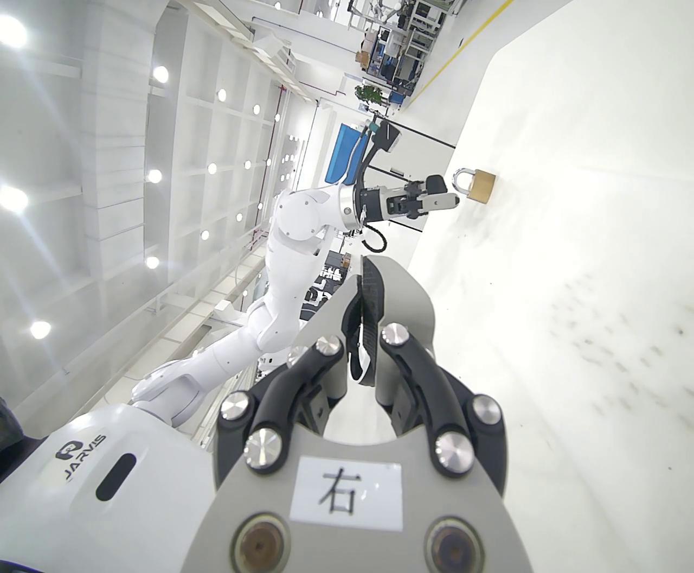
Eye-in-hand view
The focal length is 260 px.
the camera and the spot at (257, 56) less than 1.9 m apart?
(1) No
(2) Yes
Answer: 1
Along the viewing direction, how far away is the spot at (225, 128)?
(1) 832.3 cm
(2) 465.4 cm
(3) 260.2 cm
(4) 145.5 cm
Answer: 2
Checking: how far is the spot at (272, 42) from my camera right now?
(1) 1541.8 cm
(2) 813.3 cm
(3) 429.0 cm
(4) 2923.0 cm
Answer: 3
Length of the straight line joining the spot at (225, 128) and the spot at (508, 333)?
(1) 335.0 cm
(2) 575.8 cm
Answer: 2
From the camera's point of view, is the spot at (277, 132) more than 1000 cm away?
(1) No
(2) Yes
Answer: 1
